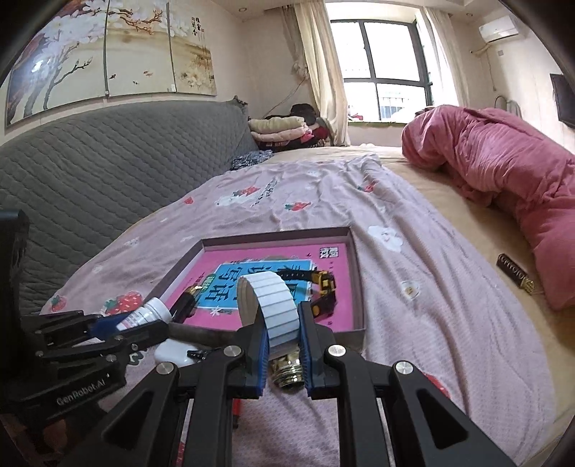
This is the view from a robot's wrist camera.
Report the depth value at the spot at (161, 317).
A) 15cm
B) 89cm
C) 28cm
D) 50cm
A)
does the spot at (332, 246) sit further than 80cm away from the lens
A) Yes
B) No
B)
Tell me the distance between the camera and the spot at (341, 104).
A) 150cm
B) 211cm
B)
